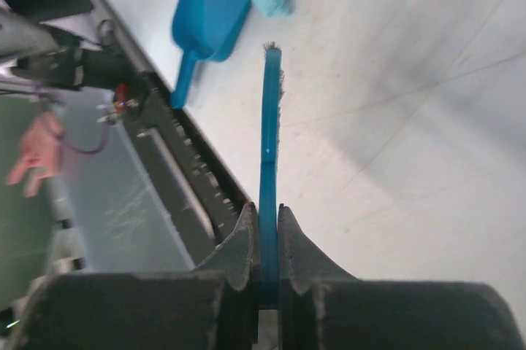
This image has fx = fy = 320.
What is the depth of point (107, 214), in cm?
64.0
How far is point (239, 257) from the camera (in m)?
0.085
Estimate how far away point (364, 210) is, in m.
0.273
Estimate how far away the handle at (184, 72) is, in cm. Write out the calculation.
Actual span ≈ 7.4 cm
Edge pixels: (176, 108), (190, 52)
Span in pixels = √((190 − 176)² + (108 − 52)²) = 58 px
Distance from the camera = focal length × actual span / span in pixels = 320 × 7.4 / 58 = 40.8 cm
